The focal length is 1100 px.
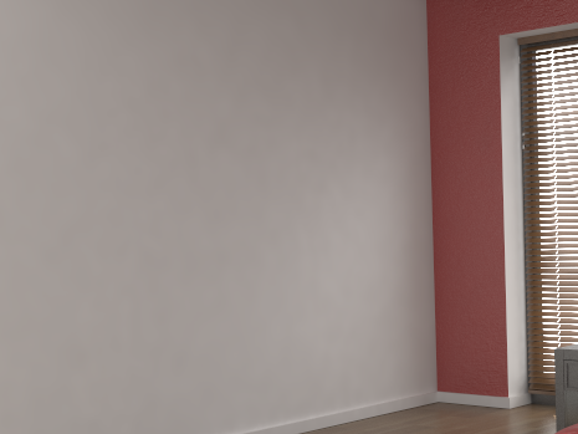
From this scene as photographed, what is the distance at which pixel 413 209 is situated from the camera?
6389 mm

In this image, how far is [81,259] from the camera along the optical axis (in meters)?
4.72

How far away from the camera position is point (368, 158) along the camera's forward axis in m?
6.11

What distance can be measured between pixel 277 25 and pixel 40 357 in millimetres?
2111

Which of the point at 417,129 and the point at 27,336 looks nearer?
the point at 27,336

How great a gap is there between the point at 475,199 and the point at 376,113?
765 mm

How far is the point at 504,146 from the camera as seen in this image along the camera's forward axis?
6.19 metres

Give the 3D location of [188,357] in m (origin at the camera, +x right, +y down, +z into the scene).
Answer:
(-0.47, 0.65, 5.13)

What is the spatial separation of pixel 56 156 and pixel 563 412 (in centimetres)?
268

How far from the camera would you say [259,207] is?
5490 millimetres

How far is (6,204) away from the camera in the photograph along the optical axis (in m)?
4.48

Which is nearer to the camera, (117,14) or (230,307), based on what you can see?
(117,14)

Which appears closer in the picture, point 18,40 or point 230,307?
point 18,40

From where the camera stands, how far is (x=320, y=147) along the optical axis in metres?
5.83

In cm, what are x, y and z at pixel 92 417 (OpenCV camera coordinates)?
(-84, 86, 473)

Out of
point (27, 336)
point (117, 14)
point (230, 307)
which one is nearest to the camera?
point (27, 336)

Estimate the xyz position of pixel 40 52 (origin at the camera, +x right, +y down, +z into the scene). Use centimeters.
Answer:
(-102, -67, 462)

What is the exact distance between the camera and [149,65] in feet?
16.5

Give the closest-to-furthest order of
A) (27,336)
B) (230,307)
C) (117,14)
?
(27,336)
(117,14)
(230,307)

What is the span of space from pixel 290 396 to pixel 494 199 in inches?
65.2

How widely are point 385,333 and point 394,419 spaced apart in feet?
1.66

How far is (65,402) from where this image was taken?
15.2 feet

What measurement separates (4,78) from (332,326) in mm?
2232
